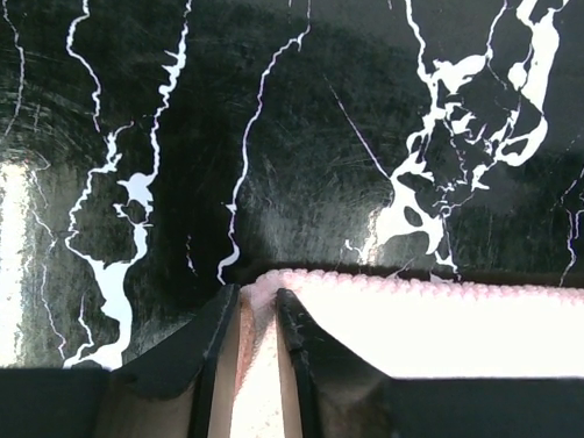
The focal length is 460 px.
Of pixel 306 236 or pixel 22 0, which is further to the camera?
pixel 306 236

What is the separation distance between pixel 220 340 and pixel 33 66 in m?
0.089

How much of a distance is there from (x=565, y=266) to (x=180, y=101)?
0.542ft

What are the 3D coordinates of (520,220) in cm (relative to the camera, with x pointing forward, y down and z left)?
(17.8, 0.1, -8.7)

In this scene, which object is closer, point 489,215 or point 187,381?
point 187,381

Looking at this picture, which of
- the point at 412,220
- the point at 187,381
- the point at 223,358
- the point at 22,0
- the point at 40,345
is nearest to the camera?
the point at 187,381

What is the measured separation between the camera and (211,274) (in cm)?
14.7

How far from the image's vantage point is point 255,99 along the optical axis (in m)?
0.138

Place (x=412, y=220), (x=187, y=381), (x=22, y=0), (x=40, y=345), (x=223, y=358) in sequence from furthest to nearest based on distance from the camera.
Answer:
(x=412, y=220)
(x=40, y=345)
(x=22, y=0)
(x=223, y=358)
(x=187, y=381)

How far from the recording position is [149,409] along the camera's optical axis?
0.138ft

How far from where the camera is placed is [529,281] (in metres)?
0.187

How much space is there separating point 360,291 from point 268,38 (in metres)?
0.087

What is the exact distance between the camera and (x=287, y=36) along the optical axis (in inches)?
5.36

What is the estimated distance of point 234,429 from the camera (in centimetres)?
15.7

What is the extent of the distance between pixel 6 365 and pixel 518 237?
0.187 m

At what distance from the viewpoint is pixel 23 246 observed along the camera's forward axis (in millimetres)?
128

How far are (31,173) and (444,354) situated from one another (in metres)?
0.154

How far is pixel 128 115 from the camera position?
0.420ft

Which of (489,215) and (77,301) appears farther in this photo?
(489,215)

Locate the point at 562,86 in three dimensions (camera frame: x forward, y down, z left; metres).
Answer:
(0.168, -0.047, -0.096)

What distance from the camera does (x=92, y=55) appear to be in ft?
0.399

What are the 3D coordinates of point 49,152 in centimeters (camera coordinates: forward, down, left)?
(12.4, -1.9, 6.8)

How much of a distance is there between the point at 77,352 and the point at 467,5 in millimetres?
167
